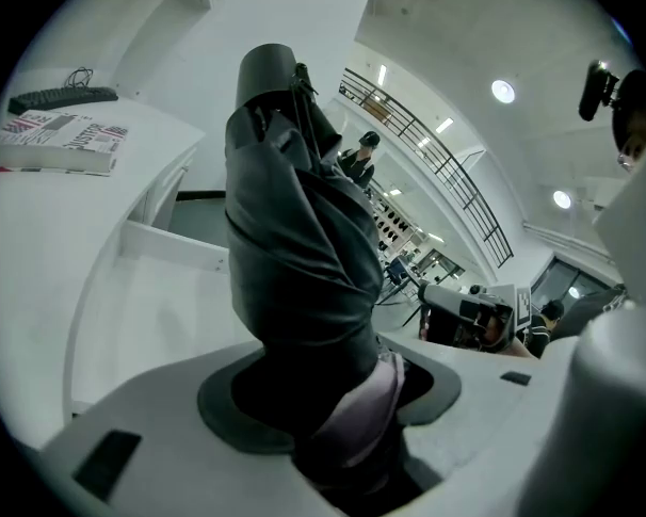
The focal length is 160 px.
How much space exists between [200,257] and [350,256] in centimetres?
40.7

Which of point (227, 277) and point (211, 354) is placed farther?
point (227, 277)

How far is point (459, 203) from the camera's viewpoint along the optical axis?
3.57 m

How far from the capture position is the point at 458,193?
3.47m

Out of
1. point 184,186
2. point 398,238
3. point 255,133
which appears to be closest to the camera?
point 255,133

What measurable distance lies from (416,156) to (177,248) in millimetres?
4685

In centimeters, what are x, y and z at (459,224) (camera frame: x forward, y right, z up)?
(364.4, 385.5, 96.6)

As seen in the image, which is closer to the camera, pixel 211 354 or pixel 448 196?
pixel 211 354

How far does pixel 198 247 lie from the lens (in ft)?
1.07

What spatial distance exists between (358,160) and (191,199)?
1850 millimetres

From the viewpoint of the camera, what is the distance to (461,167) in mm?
3264

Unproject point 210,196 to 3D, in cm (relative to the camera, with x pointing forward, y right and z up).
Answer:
(148.4, -122.3, 67.0)

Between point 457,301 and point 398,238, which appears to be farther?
point 398,238

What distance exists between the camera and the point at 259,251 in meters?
0.07

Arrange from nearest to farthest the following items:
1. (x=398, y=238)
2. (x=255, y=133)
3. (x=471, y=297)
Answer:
(x=255, y=133) < (x=471, y=297) < (x=398, y=238)

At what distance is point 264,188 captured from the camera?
0.07 metres

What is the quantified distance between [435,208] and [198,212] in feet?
16.48

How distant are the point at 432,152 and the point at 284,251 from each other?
5.24m

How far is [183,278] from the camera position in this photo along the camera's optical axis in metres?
0.31

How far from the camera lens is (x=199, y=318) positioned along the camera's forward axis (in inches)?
11.24

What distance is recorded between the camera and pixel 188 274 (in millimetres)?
326

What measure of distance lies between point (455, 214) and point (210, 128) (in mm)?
5288

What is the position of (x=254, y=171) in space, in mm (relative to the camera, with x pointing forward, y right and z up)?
(68, -33, 41)
